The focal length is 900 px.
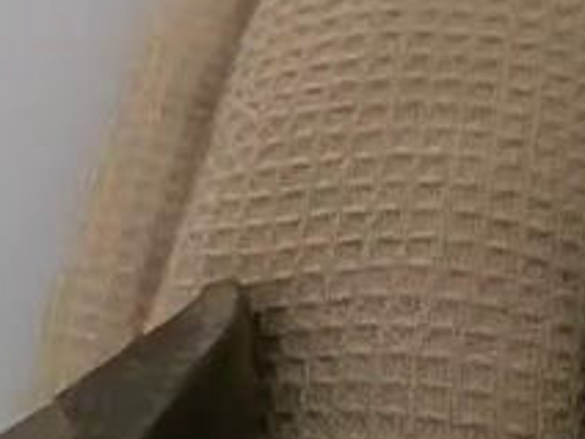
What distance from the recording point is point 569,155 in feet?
0.39

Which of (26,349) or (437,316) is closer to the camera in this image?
(437,316)

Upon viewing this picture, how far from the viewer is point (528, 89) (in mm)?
120

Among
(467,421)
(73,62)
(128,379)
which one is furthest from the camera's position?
(73,62)

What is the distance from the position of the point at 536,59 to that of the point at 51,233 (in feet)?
0.31

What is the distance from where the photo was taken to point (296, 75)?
5.11 inches

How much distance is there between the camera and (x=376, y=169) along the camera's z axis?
0.390 feet

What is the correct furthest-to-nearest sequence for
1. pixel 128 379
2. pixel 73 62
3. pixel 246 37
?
pixel 73 62
pixel 246 37
pixel 128 379

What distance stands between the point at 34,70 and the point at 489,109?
0.11 meters

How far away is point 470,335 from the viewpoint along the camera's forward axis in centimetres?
10.8

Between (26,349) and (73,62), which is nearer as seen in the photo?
(26,349)

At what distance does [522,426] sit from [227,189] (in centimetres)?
5.2

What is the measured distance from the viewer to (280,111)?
0.13 metres

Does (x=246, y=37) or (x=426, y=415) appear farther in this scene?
(x=246, y=37)

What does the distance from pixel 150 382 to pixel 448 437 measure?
41mm

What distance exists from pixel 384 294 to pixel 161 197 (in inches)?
1.85

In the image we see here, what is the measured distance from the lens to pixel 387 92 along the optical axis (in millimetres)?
123

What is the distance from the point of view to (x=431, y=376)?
0.11 meters

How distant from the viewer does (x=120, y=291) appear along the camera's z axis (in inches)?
5.45

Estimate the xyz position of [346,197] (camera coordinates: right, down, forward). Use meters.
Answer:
(0.007, -0.003, 0.119)

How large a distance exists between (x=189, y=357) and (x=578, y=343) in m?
0.05

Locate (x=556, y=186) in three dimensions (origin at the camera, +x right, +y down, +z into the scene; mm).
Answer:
(35, -4, 116)

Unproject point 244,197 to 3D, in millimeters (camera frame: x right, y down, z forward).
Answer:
(-6, -3, 125)
